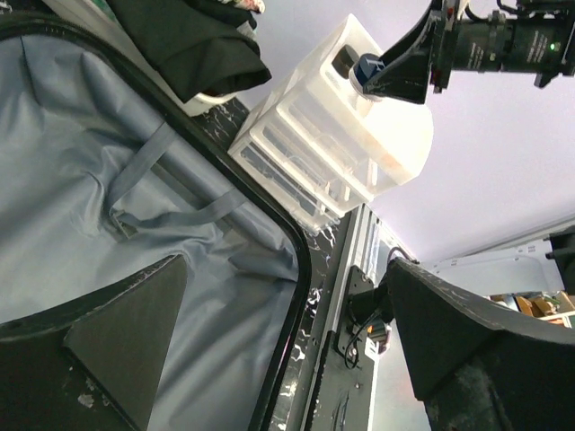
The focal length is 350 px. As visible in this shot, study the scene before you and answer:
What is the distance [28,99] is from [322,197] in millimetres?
437

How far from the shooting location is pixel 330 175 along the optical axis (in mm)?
597

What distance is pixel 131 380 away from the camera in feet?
0.330

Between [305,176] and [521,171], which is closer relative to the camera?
[305,176]

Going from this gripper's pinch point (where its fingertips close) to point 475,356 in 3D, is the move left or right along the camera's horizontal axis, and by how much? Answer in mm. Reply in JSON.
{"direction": "right", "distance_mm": 44}

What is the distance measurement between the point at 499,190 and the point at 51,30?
840mm

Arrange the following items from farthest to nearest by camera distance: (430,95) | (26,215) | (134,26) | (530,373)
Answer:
(430,95), (134,26), (26,215), (530,373)

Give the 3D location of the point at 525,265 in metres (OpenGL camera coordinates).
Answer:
(0.325, -0.064, -0.476)

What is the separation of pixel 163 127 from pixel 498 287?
0.506 m

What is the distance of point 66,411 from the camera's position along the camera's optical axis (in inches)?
2.86

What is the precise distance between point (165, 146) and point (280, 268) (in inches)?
8.34

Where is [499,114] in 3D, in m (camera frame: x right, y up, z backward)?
(0.410, 0.204, -0.676)

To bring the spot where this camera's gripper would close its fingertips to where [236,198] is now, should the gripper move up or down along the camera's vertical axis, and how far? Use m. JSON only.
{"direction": "up", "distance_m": 0.045}

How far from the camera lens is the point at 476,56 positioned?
0.375m

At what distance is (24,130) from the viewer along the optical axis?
1.267ft

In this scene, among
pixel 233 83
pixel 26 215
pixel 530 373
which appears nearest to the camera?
pixel 530 373

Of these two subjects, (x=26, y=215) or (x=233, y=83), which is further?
(x=233, y=83)

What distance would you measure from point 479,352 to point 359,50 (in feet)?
1.989

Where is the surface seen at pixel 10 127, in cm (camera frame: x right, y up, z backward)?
(-29.9, 9.8, -37.2)

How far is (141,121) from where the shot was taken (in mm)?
410

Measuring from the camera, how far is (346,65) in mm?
578

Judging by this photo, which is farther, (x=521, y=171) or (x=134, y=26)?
(x=521, y=171)

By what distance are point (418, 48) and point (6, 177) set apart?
46.4 centimetres

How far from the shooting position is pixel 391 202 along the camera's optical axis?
2.874 ft

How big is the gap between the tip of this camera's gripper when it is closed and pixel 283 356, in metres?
0.256

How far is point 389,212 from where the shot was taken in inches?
35.30

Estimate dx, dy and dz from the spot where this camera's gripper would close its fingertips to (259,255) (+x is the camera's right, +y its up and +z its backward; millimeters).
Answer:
(-39, -32, -338)
